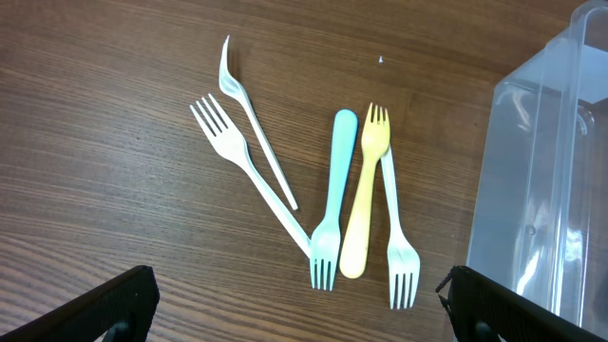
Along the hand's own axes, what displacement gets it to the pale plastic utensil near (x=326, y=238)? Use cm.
right 1.9cm, down 9.3cm and forward 13.8cm
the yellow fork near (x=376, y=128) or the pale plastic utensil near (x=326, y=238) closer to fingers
the pale plastic utensil
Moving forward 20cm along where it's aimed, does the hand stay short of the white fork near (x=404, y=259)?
no
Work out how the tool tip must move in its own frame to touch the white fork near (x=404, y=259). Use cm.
right 8.5cm, down 11.0cm and forward 13.2cm
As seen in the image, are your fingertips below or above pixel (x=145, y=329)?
above
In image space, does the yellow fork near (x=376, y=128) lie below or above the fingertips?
above
